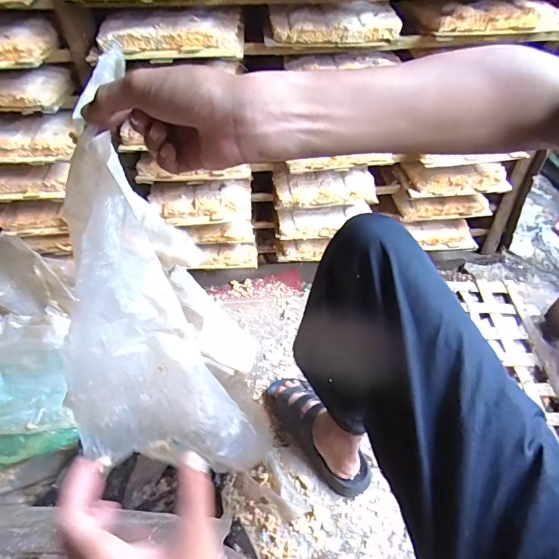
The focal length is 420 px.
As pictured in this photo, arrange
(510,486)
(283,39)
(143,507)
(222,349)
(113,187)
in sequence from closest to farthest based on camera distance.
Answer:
(113,187)
(510,486)
(283,39)
(143,507)
(222,349)

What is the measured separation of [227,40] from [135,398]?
21.06 inches

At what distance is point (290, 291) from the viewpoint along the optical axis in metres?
1.08

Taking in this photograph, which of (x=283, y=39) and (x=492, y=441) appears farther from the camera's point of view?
(x=283, y=39)

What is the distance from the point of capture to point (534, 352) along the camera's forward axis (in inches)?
37.55

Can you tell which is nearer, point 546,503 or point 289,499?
point 546,503

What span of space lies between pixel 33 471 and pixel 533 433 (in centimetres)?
78.1

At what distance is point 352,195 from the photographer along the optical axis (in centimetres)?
89.3

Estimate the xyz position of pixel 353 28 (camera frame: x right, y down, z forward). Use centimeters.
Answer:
(11.7, -39.4, 65.5)

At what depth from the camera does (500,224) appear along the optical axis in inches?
41.05

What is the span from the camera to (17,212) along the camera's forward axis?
821mm

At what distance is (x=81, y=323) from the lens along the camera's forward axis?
356 millimetres

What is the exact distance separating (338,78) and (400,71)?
4.7 centimetres

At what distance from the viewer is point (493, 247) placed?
3.616 feet

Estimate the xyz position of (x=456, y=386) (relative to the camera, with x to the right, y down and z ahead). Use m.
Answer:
(0.173, 0.105, 0.408)

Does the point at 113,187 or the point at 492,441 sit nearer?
the point at 113,187

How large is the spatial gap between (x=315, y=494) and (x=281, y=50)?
0.78 m

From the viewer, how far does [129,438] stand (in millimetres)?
425

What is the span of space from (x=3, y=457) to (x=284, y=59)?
0.83 meters

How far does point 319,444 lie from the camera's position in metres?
0.75

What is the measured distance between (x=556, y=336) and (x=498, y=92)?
2.901 feet

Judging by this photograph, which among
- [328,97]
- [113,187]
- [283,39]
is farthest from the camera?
[283,39]

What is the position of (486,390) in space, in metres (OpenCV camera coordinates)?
(0.205, 0.110, 0.413)
